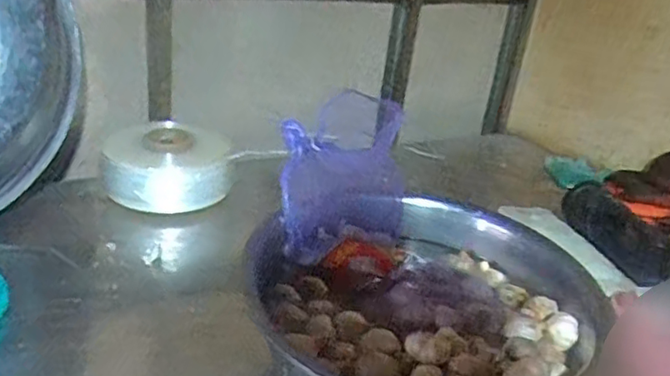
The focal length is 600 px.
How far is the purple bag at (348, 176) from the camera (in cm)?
86.4
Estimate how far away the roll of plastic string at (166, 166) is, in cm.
114.3
